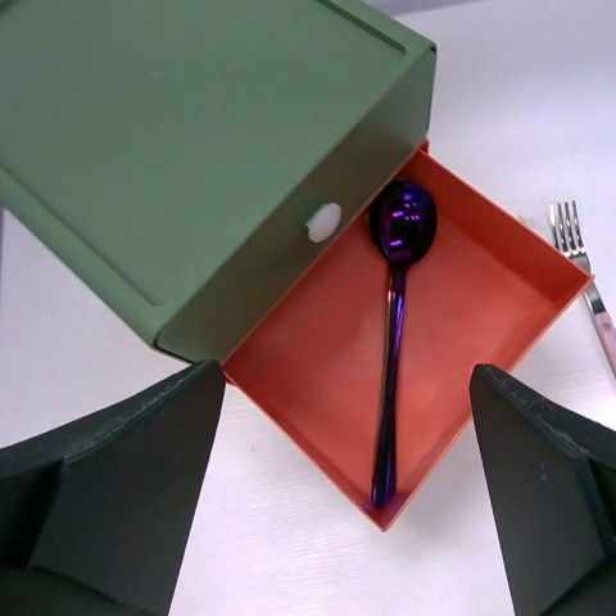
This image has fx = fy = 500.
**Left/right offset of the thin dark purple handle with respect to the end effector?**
2 centimetres to the right to line up with the thin dark purple handle.

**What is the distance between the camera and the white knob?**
Its depth is about 24 centimetres.

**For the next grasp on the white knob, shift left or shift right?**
Pretty sure it's left.

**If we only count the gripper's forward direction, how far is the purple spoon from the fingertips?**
Approximately 18 centimetres.

